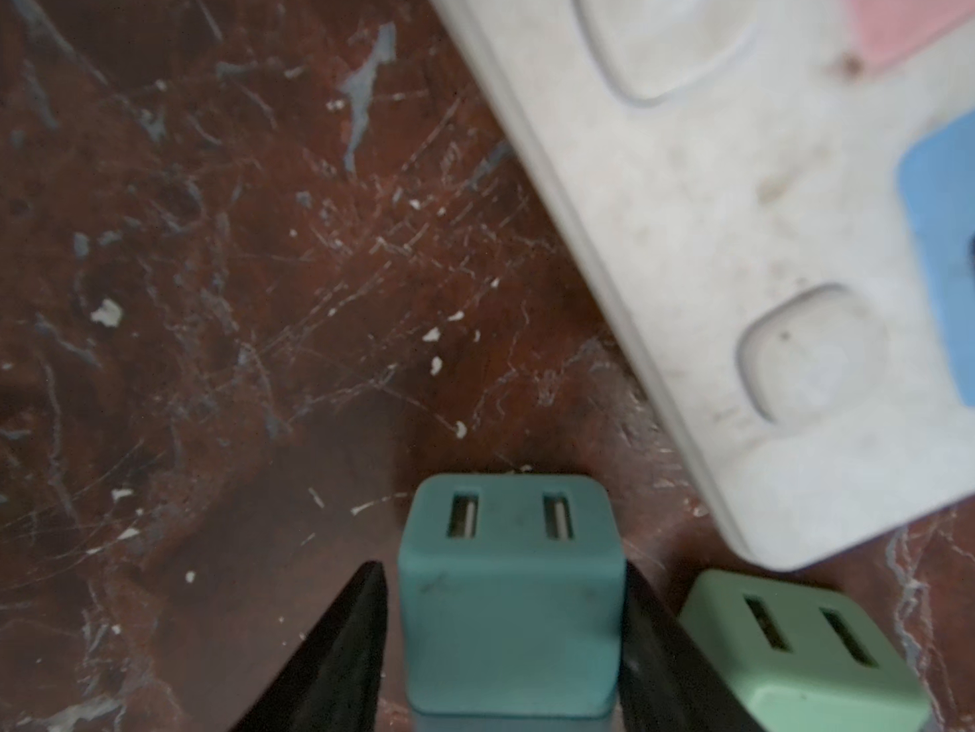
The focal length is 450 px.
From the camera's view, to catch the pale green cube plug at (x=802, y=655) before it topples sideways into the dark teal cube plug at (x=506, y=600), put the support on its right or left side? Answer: left
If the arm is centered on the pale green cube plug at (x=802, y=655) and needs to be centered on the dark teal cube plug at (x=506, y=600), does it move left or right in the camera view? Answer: left
